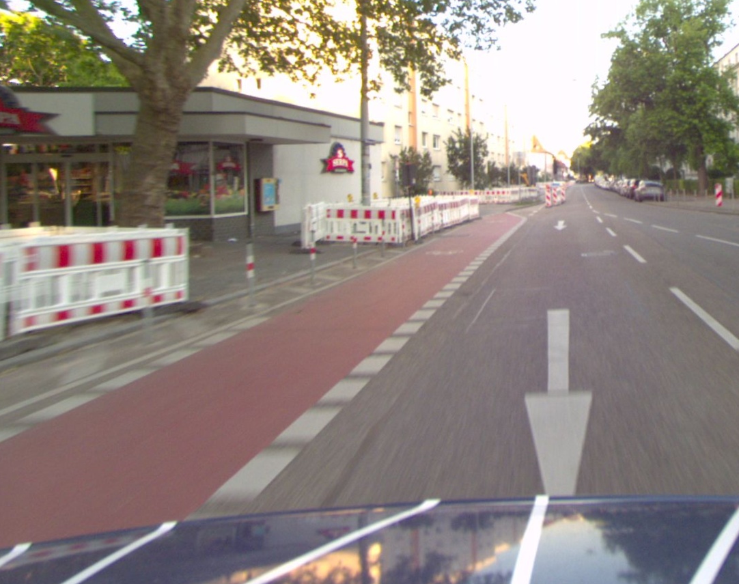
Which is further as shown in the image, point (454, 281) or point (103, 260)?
point (454, 281)

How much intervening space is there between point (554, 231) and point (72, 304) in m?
14.2

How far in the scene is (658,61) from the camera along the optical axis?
39152mm

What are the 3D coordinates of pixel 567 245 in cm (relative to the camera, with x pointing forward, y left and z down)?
(1528, -504, -109)

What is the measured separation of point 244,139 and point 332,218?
307 cm

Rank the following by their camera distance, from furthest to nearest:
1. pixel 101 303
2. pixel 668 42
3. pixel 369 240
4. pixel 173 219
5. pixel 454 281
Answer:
pixel 668 42
pixel 173 219
pixel 369 240
pixel 454 281
pixel 101 303

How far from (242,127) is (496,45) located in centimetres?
860

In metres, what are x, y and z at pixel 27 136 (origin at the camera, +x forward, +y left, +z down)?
(16.84, 7.59, -3.78)

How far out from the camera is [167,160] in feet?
48.3

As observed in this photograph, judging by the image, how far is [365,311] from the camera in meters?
9.35

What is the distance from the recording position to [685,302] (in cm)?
756

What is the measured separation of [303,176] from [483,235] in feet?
23.2

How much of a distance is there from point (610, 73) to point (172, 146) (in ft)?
117

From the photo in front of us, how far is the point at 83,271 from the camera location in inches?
326

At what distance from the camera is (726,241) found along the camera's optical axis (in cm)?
1349

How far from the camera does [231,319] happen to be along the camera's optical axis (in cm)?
972

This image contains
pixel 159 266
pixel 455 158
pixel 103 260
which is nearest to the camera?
pixel 103 260

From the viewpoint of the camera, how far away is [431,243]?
18.7 m

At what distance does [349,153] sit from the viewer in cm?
2627

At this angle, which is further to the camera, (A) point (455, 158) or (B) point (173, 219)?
(A) point (455, 158)

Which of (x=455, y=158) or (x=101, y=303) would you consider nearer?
(x=101, y=303)

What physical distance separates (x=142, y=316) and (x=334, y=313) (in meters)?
2.30

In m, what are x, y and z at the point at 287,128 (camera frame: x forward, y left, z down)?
(18.27, 2.14, -4.61)
